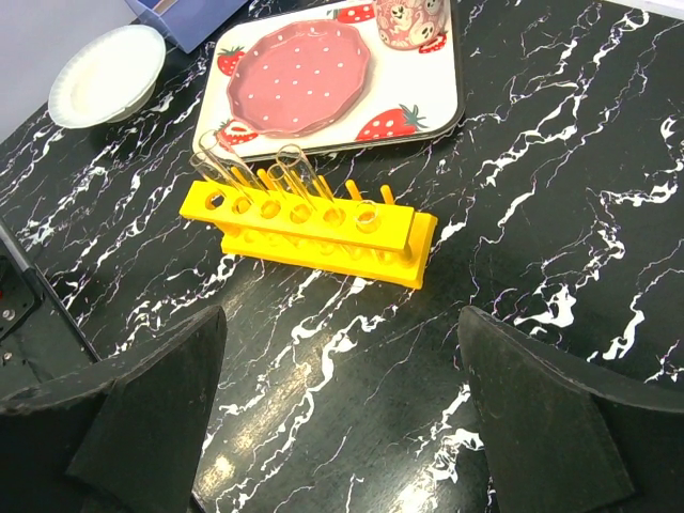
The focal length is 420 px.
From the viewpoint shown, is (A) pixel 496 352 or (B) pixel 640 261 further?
(B) pixel 640 261

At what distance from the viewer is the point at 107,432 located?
0.245 feet

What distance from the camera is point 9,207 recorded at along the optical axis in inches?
25.09

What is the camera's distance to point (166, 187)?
56.2cm

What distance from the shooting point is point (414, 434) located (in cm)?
36.2

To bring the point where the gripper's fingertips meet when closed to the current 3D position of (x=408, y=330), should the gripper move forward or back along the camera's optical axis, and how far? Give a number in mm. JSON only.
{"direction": "forward", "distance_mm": 250}

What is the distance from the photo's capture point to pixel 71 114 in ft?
2.05

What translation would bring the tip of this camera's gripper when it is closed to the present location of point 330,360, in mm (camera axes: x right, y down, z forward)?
(-13, 77, 258)

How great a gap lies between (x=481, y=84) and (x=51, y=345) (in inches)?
23.80

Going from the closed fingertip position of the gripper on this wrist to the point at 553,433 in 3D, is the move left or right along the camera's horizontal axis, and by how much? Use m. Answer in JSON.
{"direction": "right", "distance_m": 0.042}

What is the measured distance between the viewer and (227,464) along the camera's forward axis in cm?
39.5

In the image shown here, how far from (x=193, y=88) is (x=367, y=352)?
0.49m

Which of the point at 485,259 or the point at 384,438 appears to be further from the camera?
the point at 485,259

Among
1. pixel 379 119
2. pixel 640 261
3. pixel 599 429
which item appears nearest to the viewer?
pixel 599 429

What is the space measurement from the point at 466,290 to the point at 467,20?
367 mm

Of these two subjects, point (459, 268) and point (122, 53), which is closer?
point (459, 268)

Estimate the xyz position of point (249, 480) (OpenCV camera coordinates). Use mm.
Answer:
(-89, 203, 384)

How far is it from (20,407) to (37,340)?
565mm

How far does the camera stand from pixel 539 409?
87 mm

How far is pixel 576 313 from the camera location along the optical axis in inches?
14.35

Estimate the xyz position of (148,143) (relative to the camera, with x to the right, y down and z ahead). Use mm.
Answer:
(-289, -171, 607)

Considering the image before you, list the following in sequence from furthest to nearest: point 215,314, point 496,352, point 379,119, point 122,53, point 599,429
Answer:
point 122,53 → point 379,119 → point 215,314 → point 496,352 → point 599,429

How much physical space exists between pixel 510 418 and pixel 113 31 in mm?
822

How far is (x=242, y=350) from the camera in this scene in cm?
43.7

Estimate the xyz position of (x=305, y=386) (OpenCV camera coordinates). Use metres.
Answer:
(-0.040, 0.121, 0.404)

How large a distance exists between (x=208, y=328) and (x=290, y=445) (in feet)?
0.98

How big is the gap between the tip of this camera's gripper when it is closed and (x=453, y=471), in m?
0.26
